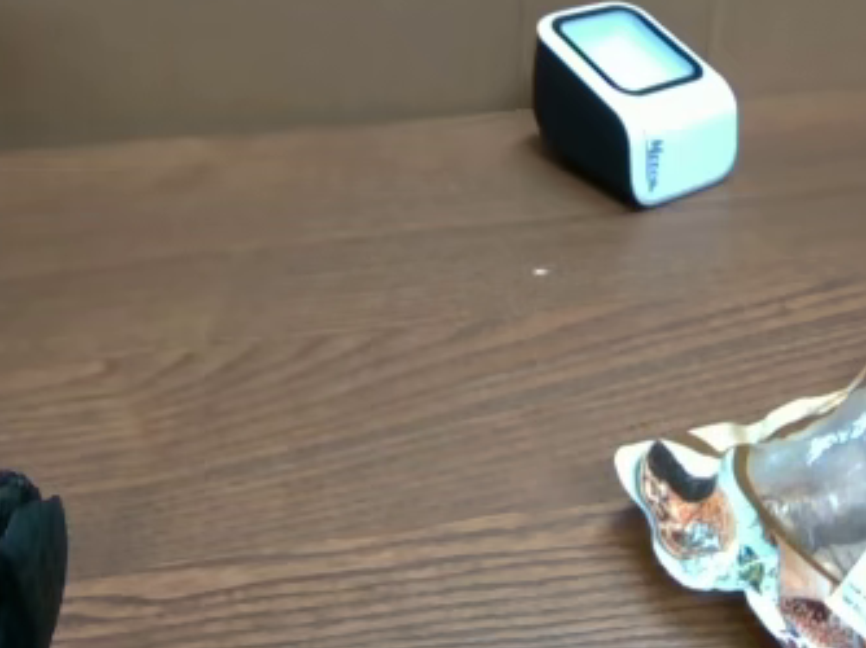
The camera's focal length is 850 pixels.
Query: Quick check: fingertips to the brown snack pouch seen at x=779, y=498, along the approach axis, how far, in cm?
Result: The brown snack pouch seen at x=779, y=498: 13.8 cm.
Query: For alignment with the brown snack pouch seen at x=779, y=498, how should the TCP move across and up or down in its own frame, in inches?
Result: The gripper should go 4.2 in right and 5.1 in down.
